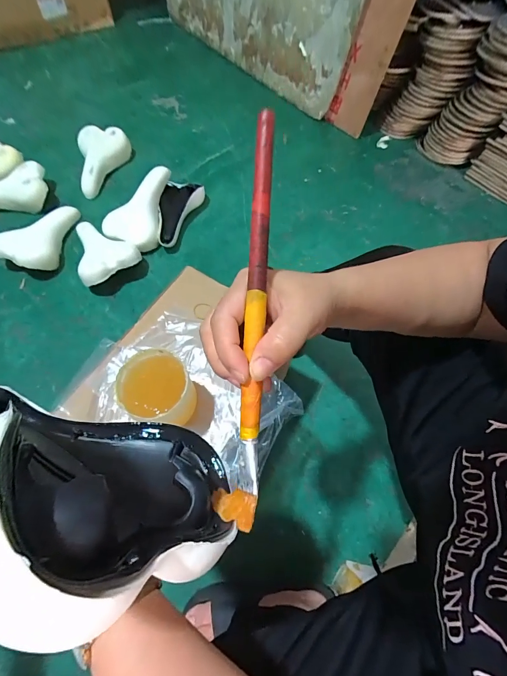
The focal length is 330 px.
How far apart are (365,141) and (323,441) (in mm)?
1120

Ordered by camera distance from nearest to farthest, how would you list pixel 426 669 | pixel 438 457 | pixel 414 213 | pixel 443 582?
pixel 443 582 → pixel 426 669 → pixel 438 457 → pixel 414 213

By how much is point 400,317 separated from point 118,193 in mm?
1036

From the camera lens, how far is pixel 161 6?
1.278 metres

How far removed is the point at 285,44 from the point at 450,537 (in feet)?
5.149

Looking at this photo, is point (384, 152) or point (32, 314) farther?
point (384, 152)

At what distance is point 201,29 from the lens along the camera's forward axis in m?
1.342

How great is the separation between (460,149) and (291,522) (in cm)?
126.9

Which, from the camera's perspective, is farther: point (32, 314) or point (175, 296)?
point (32, 314)

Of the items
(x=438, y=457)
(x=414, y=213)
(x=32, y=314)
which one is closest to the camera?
(x=438, y=457)

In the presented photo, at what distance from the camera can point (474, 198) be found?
108.7 centimetres

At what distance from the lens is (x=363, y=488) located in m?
0.680

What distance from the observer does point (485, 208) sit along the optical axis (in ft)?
3.522

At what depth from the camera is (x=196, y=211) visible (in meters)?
0.994

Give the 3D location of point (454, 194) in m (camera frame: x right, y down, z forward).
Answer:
(0.675, -0.483, 1.100)

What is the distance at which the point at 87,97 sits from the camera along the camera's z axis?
48.07 inches

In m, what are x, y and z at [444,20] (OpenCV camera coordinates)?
(0.627, -1.044, 1.075)

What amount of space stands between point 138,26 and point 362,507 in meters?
1.912

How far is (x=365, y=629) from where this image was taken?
302 mm

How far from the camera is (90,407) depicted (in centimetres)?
47.9

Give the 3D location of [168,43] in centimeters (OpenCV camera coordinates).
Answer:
(-35.0, -121.3, 135.0)

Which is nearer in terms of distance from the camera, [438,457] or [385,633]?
[385,633]

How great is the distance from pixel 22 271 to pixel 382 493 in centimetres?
102.4
